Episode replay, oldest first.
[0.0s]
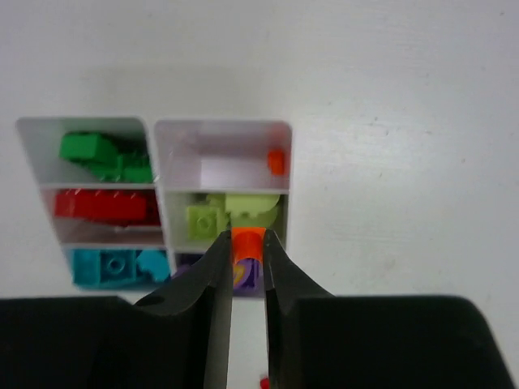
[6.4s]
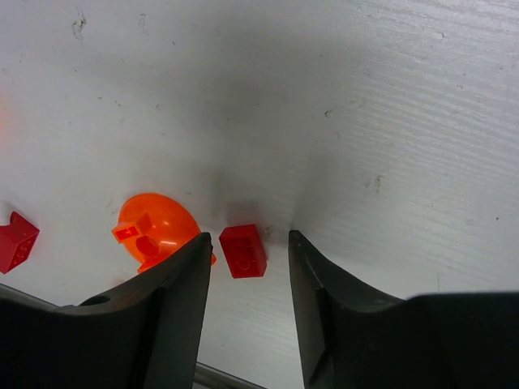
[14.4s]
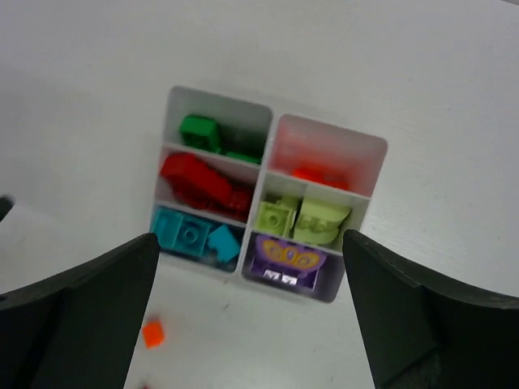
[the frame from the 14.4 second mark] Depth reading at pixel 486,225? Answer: Pixel 486,225 sits about 0.373 m away.
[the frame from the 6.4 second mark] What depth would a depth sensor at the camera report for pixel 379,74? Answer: Its depth is about 0.113 m.
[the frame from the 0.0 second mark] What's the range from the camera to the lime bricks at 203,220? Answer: Somewhere near 0.292 m.
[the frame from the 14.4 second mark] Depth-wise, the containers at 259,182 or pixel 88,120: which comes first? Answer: It looks like the containers at 259,182 is nearer.
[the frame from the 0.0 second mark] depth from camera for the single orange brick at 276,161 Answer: The depth is 0.326 m.
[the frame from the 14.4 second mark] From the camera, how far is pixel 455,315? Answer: I'd estimate 0.063 m.
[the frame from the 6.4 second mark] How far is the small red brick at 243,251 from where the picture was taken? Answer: Its depth is about 0.148 m.
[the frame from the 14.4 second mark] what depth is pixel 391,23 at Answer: 0.425 m, roughly.
